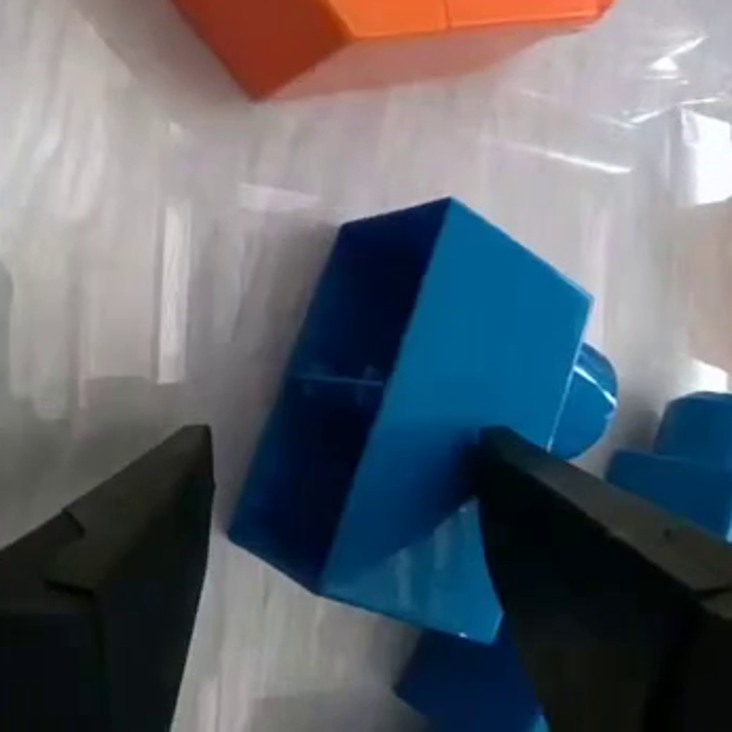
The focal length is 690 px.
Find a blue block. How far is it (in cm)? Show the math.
Location: (419, 403)
Edges: (354, 606), (480, 216)
Size in the image = √((480 − 354)² + (606 − 216)²) = 410 px
Actual size ≈ 6.2 cm
Distance = focal length × actual size ÷ size in the image = 690 × 6.2 ÷ 410 = 10.4 cm
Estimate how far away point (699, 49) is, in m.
0.190
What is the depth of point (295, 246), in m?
0.130
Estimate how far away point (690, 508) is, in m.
0.158
